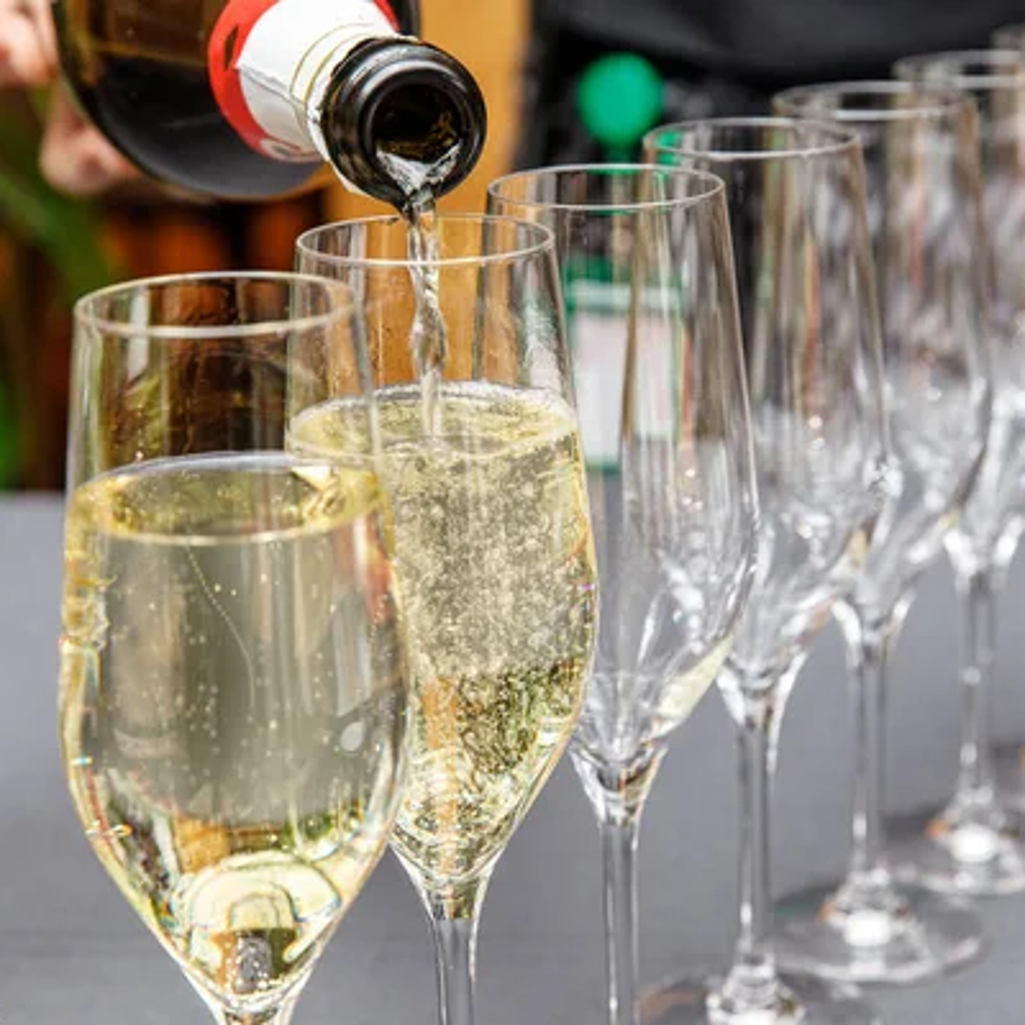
[request] From the image, estimate how long the empty champagne flute at (x=913, y=490) really is. Answer in m. Number only.
[reply] 0.22
[request] If you measured the glass foot base at (x=877, y=939) with a tape, what would you get along its longest side? Answer in m. Number only.
[reply] 0.05
[request] how big is the glass stem at (x=754, y=849) lengthwise
Answer in m. Number only.
[reply] 0.08
[request] What distance is the glass foot base at (x=877, y=939) from the camera at? Answer in m. Number only.
[reply] 0.89
[request] depth of the glass stem at (x=754, y=849)
Answer in m. Number only.
[reply] 0.85
[request] The empty champagne flute at (x=913, y=490) — depth? Answer in m. Number only.
[reply] 0.88
